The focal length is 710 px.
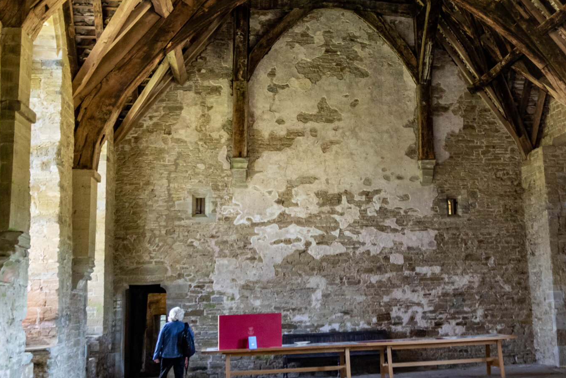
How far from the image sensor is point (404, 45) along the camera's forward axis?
1008 centimetres

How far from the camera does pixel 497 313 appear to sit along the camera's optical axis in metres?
9.82

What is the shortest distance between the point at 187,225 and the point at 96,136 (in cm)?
237

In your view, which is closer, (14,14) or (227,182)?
(14,14)

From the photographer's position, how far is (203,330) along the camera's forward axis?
931 cm

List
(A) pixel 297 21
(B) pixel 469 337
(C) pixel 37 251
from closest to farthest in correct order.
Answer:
(C) pixel 37 251, (B) pixel 469 337, (A) pixel 297 21

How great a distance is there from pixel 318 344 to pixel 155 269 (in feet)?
8.79

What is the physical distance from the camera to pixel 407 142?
1002 cm

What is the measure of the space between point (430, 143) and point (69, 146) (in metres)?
5.02

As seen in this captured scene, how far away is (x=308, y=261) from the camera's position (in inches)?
377

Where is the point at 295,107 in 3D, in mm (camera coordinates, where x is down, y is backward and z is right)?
(-1135, -9882, 180)

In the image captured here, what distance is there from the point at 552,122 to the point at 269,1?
4.26 meters

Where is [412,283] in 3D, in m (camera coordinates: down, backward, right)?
(1.30, -9.71, 1.80)

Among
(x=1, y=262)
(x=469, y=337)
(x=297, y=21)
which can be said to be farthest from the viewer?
(x=297, y=21)

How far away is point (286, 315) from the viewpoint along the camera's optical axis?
9.42m

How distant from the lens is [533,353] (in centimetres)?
981

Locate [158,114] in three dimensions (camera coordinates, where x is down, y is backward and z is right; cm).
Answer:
(-100, -964, -165)

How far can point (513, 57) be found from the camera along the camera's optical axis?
8522 millimetres

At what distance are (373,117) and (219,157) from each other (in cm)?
223

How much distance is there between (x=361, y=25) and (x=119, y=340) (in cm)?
539

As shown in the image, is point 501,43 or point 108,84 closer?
point 108,84

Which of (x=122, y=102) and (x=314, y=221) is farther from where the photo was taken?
(x=314, y=221)

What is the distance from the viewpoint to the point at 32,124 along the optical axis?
6091 mm
